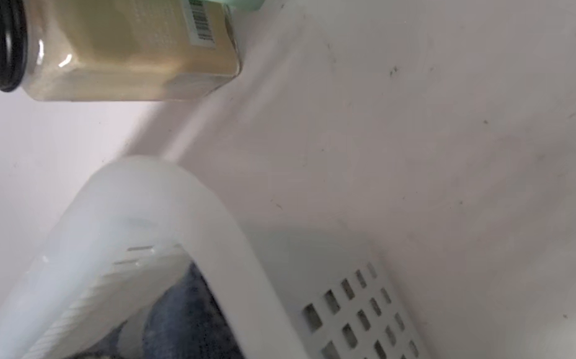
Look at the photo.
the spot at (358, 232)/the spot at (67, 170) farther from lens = The spot at (67, 170).
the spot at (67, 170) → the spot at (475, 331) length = 12.2 in.
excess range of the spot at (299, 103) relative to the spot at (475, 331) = 1.5 in.
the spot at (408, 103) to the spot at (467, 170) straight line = 1.3 in.
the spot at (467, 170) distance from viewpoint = 5.8 in.
